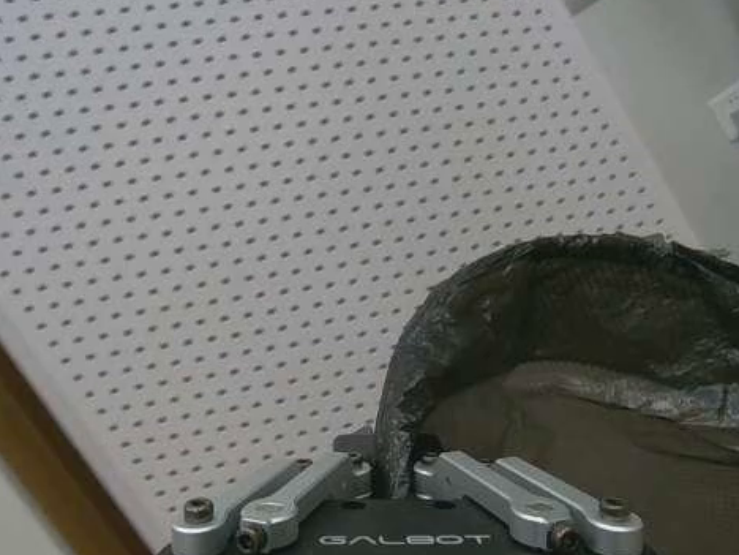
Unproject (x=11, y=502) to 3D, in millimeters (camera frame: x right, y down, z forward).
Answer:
(-307, 193, 515)

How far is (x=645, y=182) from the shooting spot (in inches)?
24.88

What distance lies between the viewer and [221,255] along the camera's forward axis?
560 millimetres

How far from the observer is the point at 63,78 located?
0.54 metres

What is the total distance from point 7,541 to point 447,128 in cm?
53.9

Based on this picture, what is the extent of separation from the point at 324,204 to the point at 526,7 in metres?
0.28

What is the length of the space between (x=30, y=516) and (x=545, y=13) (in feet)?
2.19

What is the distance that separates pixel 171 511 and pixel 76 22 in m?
0.44

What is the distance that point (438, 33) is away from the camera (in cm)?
60.4

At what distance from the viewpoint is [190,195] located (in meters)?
0.56

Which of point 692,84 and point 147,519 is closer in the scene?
point 147,519

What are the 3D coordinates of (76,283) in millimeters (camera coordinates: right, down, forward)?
(-258, 6, 540)

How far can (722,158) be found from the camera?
1.12 m

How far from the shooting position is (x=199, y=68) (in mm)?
564

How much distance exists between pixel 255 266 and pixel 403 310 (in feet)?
0.47

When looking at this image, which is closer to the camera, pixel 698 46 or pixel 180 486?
pixel 180 486

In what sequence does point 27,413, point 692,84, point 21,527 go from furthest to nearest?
point 692,84 > point 27,413 > point 21,527

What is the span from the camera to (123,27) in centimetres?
55.4

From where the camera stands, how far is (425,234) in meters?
0.59

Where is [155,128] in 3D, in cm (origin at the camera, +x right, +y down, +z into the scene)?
(-19.1, -13.2, 55.4)

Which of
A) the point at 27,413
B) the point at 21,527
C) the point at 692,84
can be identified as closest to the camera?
the point at 21,527

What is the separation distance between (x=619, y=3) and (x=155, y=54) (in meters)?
0.86
